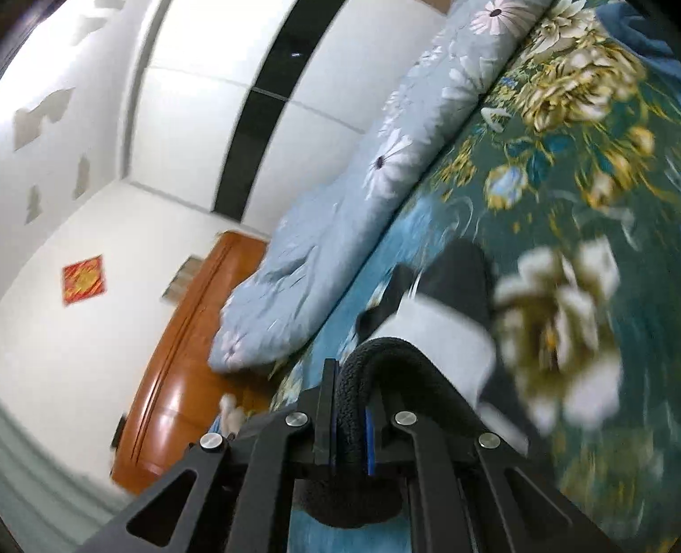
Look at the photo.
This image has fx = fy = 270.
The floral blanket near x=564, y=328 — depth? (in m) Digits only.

0.150

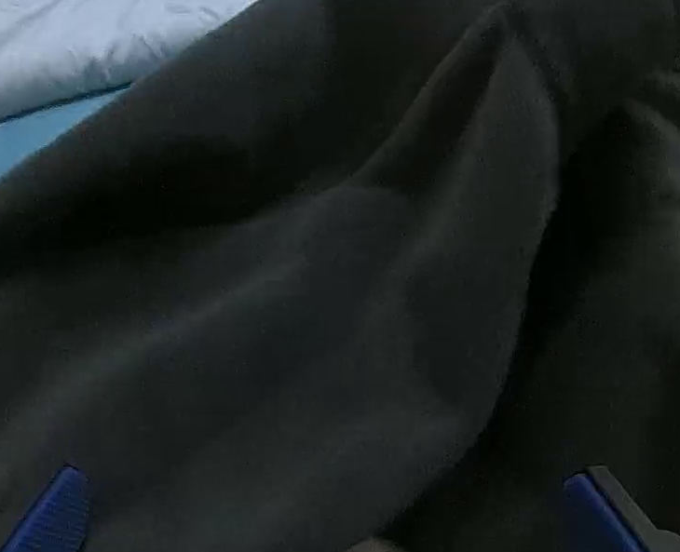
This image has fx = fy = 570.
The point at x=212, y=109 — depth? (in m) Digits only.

0.138

